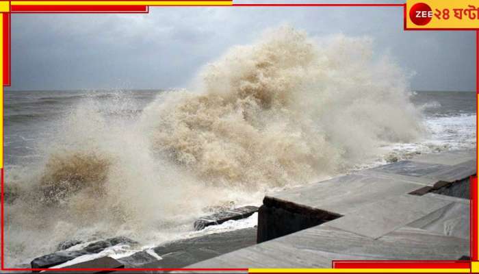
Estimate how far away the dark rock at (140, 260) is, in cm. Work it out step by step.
Endpoints: (118, 259), (157, 259)
Actual span ≈ 35.6 cm
Span in pixels = 157 - 118 = 39 px
Focal length ≈ 400 px
Depth = focal length × actual span / span in pixels = 400 × 35.6 / 39 = 365.1 cm
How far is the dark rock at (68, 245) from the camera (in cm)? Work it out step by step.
Endpoints: (56, 248), (82, 241)
Actual span ≈ 28.5 cm
Span in pixels = √((82 - 56)² + (248 - 241)²) = 27 px
Depth = focal length × actual span / span in pixels = 400 × 28.5 / 27 = 422.2 cm
